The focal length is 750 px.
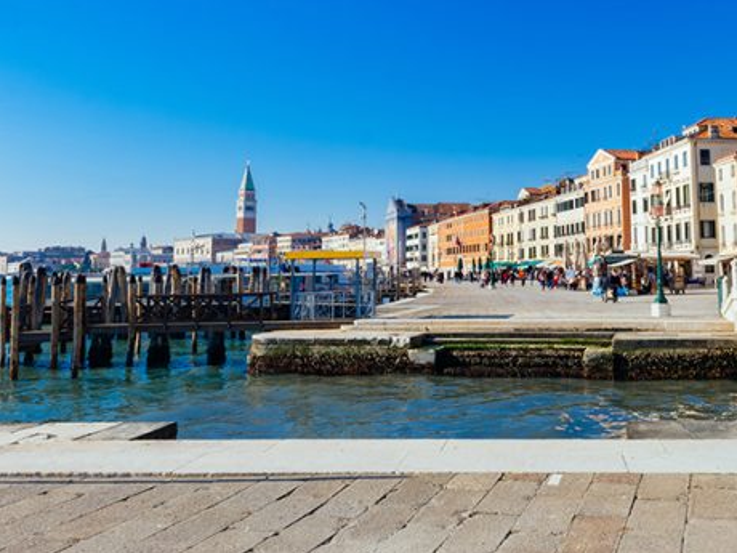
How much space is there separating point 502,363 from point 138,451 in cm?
1477

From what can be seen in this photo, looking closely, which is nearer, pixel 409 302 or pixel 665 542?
pixel 665 542

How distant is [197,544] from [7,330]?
1024 inches

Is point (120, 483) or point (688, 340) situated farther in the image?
point (688, 340)

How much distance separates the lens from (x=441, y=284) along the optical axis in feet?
250

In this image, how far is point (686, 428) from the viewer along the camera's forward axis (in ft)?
23.0

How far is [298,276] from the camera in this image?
41.8 m

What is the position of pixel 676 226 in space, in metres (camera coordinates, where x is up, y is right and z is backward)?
(3.81, 24.45, -55.77)

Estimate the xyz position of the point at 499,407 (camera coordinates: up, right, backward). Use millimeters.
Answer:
(-2863, 2970, -16691)

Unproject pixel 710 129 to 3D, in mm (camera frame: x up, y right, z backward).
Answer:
(11336, 26605, -53525)

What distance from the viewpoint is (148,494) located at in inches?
224

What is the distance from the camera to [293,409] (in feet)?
59.3

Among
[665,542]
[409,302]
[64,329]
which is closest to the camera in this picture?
[665,542]

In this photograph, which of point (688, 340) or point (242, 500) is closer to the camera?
point (242, 500)

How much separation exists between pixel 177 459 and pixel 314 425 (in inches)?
384

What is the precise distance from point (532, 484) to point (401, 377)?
1604 centimetres

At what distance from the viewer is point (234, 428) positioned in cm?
1587

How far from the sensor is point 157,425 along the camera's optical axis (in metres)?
8.18

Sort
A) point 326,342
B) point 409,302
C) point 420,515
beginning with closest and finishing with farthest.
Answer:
point 420,515
point 326,342
point 409,302

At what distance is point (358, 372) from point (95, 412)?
6.43 metres

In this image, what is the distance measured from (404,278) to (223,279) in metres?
31.2

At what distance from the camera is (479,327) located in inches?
890

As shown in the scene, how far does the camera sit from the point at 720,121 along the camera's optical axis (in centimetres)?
5538
